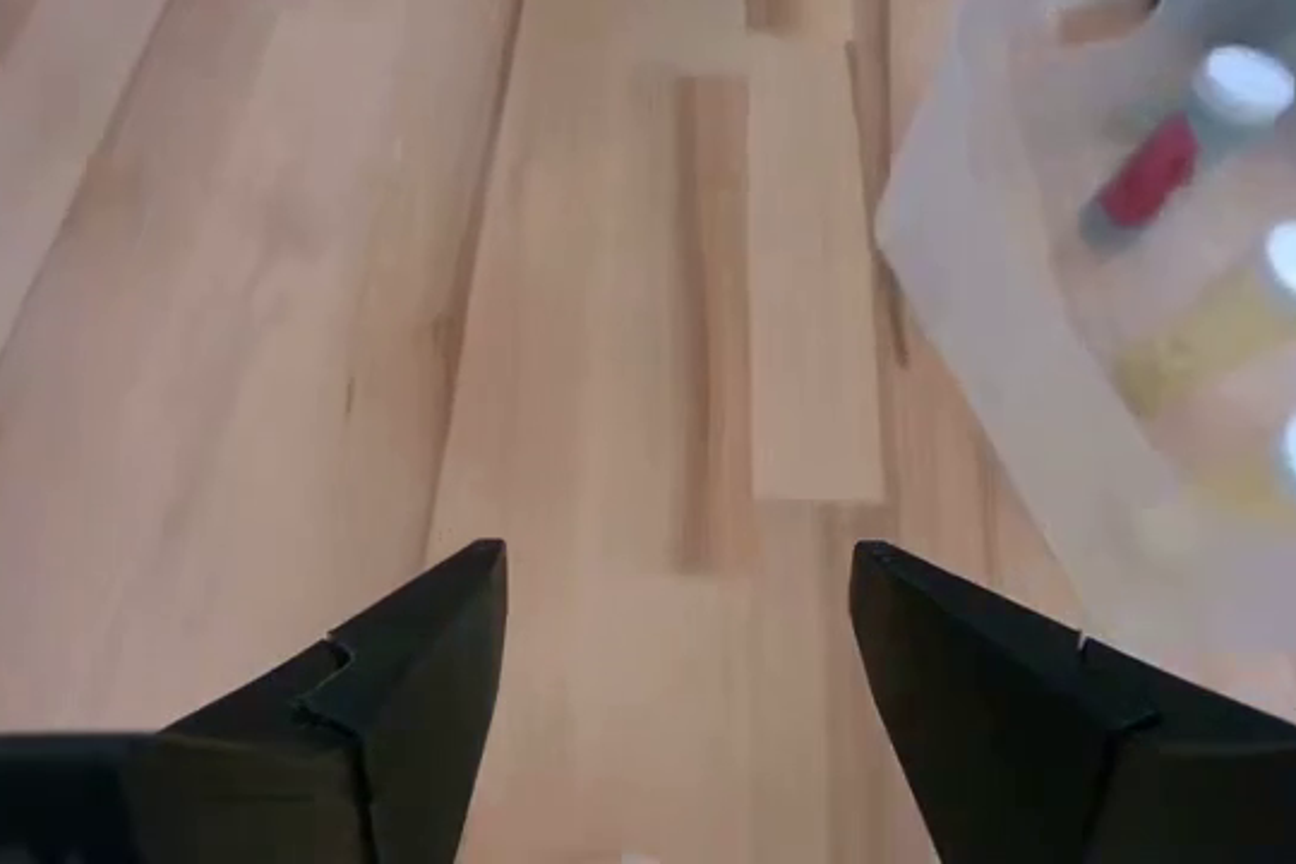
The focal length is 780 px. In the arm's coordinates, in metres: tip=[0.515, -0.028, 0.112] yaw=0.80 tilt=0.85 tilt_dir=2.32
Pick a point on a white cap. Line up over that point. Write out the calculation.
White cap: at (1242, 82)
Going straight down, the gripper lands at: (630, 700)
Offset right in the image ≈ 0.180 m
Offset up in the image ≈ 0.171 m
Image right, in the arm's axes = (cos(yaw), sin(yaw)) = (cos(0.80), sin(0.80)) = (0.697, 0.717)
Image up, in the arm's axes = (-sin(yaw), cos(yaw)) = (-0.717, 0.697)
Move = offset right · image right + offset up · image up = 0.180 · (0.697, 0.717) + 0.171 · (-0.717, 0.697) = (0.003, 0.248) m
New position = tip + move = (0.515, -0.028) + (0.003, 0.248) = (0.518, 0.220) m
Distance to move = √(0.003² + 0.248²) = 0.248 m
Lined up before moving (within 0.02 m)? 0.248 ≥ 0.02, so no
